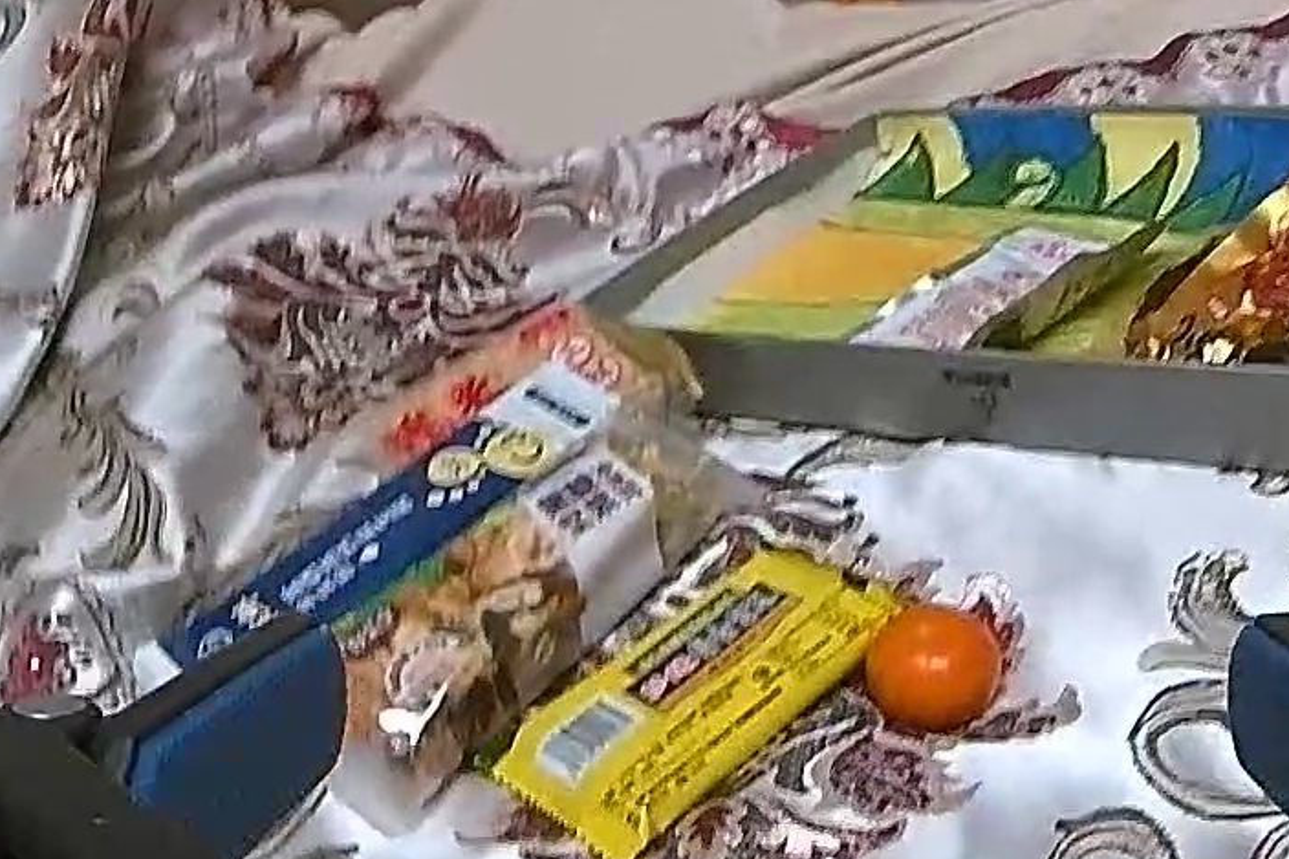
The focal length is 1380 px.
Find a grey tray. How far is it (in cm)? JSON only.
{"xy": [1062, 400], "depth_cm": 40.4}
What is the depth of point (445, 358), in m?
0.564
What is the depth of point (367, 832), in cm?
30.2
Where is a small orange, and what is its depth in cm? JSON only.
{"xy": [934, 662], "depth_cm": 33.0}
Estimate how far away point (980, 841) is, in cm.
27.9
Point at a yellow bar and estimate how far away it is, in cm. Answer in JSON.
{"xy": [696, 682], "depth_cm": 33.8}
